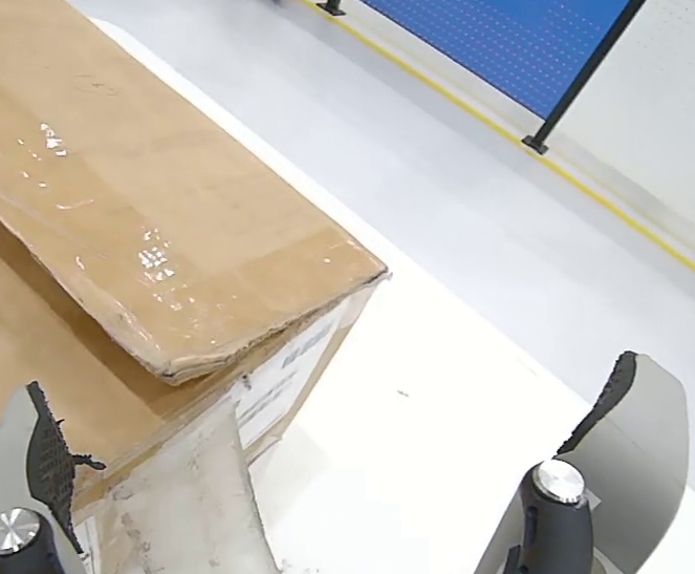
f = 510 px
Ranking the point at x=152, y=44 and the whitish tape strip located at x=212, y=510 by depth, the farther comes out as the point at x=152, y=44.
The distance separating the whitish tape strip located at x=212, y=510 and the point at x=256, y=113 is roughly one hundred eighty-four centimetres.
The estimated depth of the point at x=24, y=524 from the camera is seven centimetres.
